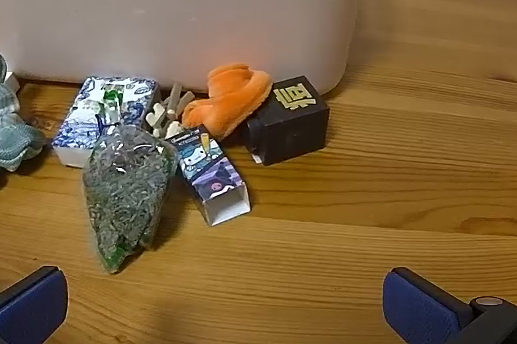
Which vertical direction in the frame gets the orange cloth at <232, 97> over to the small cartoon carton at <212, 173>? down
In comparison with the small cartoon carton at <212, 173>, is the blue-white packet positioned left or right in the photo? left
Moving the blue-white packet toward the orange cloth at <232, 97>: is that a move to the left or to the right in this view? right
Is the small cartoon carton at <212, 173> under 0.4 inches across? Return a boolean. false
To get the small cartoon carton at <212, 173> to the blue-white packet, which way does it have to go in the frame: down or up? up
